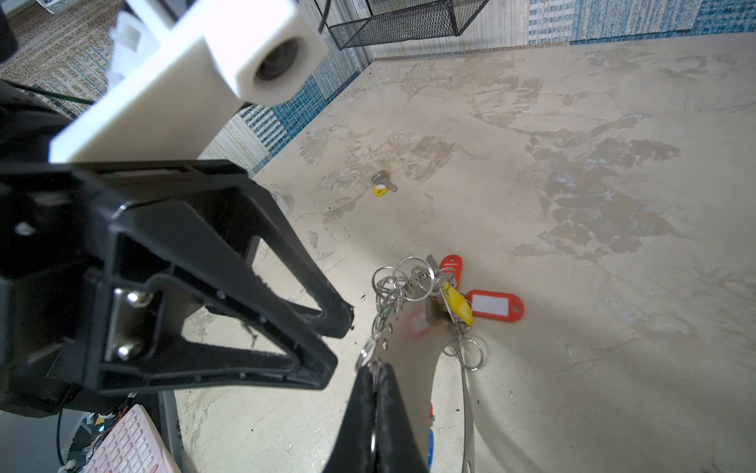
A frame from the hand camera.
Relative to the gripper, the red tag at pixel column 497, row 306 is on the right.
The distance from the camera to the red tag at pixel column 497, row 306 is 23.2cm.
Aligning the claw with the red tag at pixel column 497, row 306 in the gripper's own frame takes 11.0cm to the right and 7.0cm down.
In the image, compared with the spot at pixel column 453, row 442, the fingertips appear higher.
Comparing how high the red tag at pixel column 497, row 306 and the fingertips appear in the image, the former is higher.
